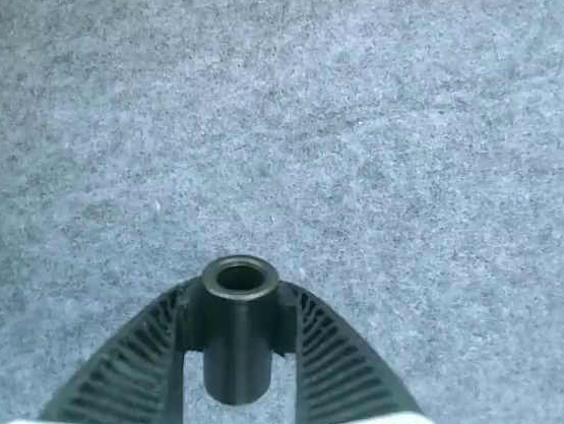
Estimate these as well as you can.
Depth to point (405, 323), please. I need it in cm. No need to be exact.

Point (405, 323) sits about 17 centimeters away.

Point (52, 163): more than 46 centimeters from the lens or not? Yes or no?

No

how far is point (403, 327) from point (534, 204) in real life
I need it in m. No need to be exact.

0.07 meters or so.

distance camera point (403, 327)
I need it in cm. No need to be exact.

Maybe 17 centimeters.

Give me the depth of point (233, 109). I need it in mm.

It's about 194 millimeters away.

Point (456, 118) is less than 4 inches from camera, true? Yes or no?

No

